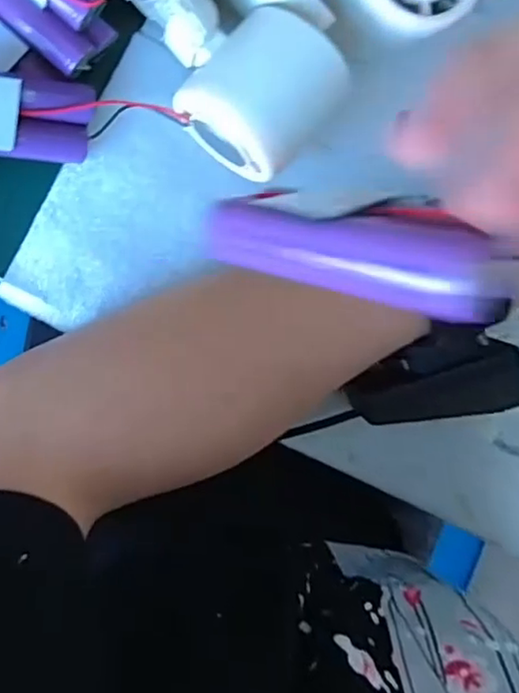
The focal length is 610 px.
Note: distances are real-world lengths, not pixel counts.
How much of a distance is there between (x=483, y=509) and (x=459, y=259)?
0.247m

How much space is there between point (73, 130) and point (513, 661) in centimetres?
27.6

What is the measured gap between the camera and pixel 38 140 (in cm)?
24.0

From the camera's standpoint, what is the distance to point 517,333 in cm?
34.7

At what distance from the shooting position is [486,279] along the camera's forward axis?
12.8 centimetres

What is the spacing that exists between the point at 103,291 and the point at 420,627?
194 mm

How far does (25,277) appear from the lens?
273 mm

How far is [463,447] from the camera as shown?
34.6 centimetres

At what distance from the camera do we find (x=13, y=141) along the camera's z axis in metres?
0.230

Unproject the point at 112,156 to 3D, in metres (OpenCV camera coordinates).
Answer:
(-0.069, -0.089, 0.267)

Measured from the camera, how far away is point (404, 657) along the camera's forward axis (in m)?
0.303

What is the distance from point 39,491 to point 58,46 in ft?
0.595

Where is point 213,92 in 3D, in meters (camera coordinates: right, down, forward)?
(-0.019, -0.103, 0.233)

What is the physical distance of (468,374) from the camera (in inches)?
11.68

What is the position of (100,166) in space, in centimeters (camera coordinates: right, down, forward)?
(-7.5, -8.5, 26.7)

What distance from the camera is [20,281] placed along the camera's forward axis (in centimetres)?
27.3
